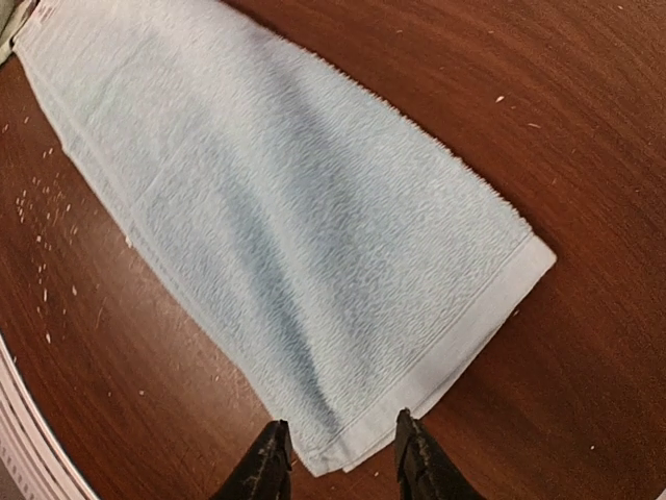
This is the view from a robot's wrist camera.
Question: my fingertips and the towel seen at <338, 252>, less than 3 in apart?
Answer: No.

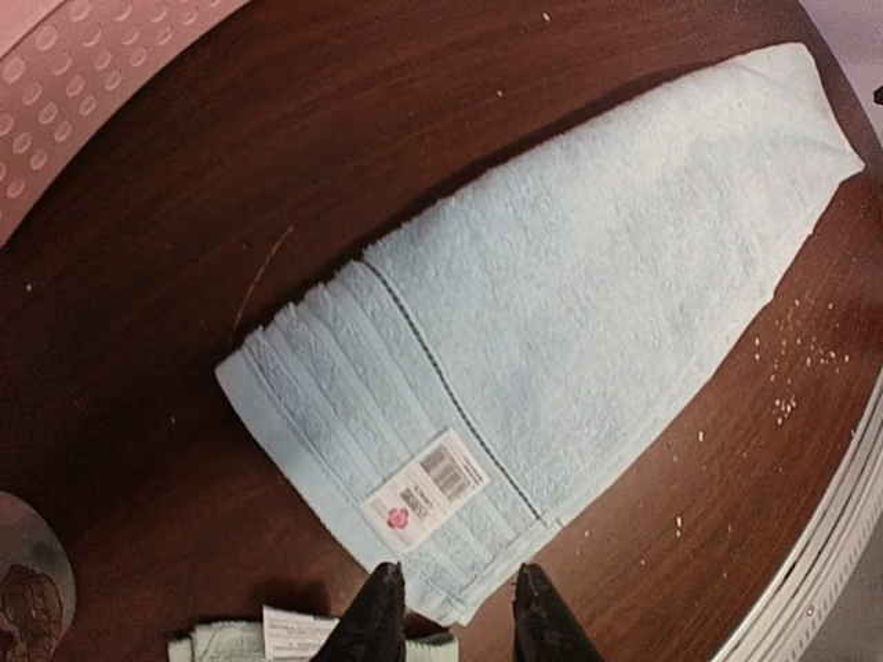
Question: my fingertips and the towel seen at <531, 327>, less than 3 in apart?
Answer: No.

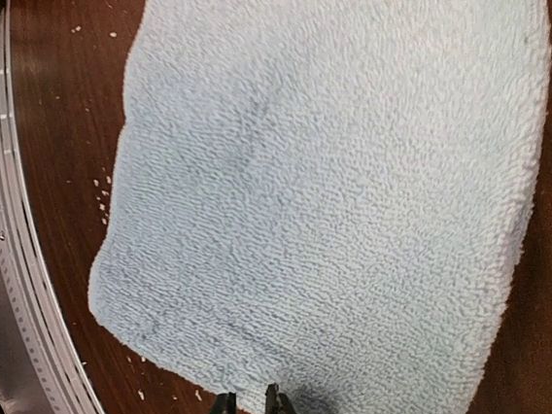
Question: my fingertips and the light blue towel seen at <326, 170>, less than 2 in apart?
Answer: No.

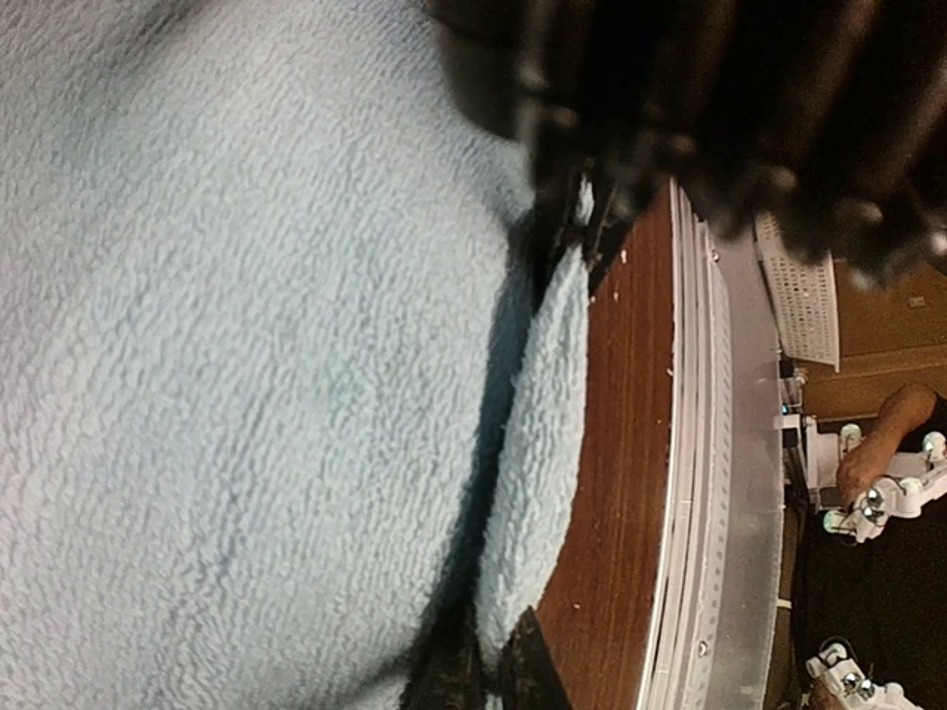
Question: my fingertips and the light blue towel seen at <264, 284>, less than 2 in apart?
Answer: No.

